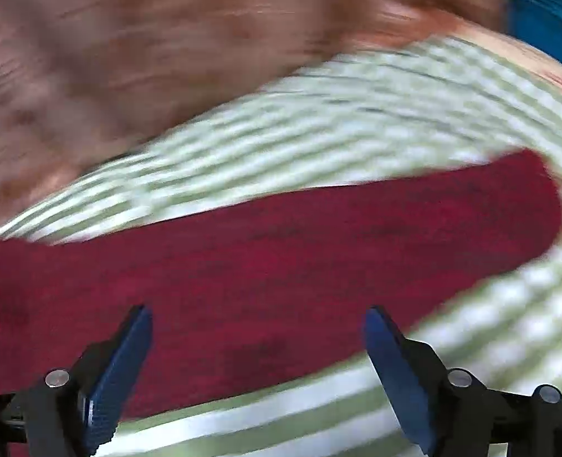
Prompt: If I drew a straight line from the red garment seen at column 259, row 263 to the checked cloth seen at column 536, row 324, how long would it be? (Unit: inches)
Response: About 6.7 inches

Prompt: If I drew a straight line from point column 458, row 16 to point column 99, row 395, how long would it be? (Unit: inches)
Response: About 20.9 inches

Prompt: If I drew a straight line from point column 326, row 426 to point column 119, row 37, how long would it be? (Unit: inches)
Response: About 14.2 inches

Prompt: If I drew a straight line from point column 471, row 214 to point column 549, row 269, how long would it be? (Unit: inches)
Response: About 2.5 inches

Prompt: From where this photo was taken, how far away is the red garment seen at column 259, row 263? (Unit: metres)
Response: About 0.208 metres

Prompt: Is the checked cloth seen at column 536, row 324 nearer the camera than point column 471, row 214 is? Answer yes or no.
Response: Yes

